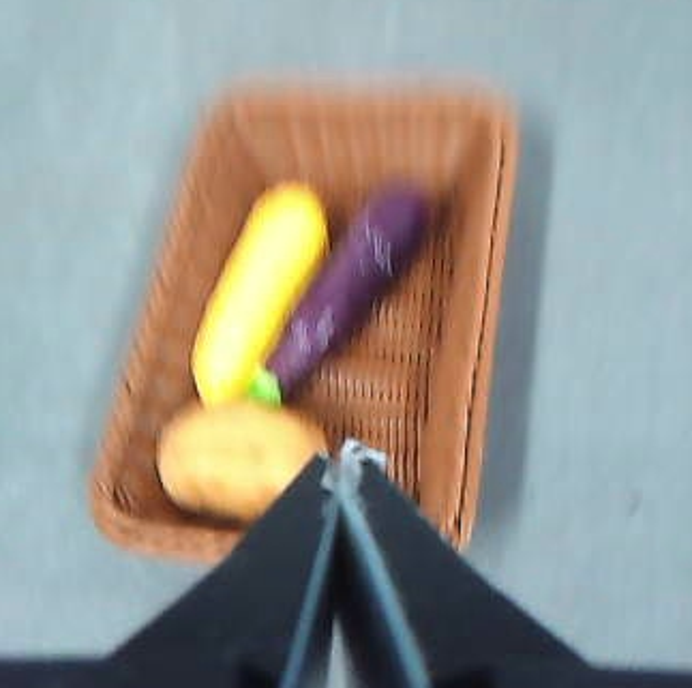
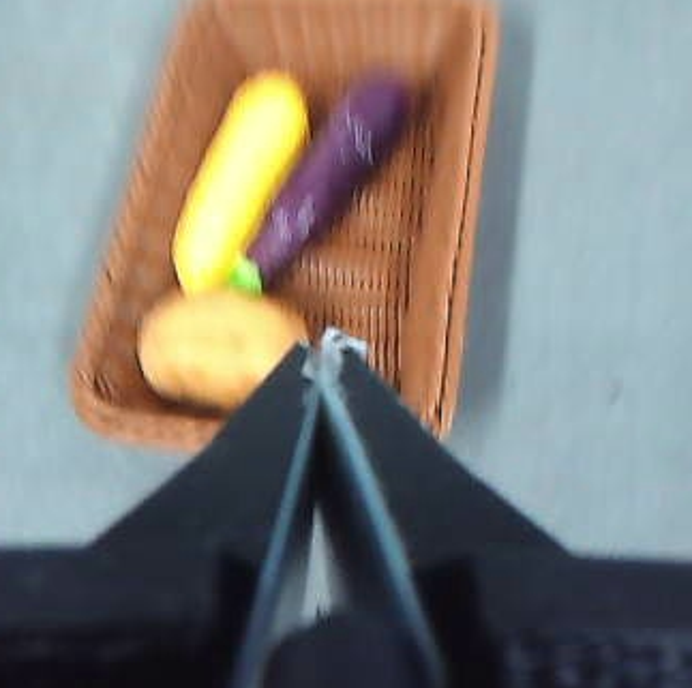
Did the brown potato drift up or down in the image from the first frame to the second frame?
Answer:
up
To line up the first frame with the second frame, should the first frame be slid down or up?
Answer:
up
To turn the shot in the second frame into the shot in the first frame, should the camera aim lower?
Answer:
no
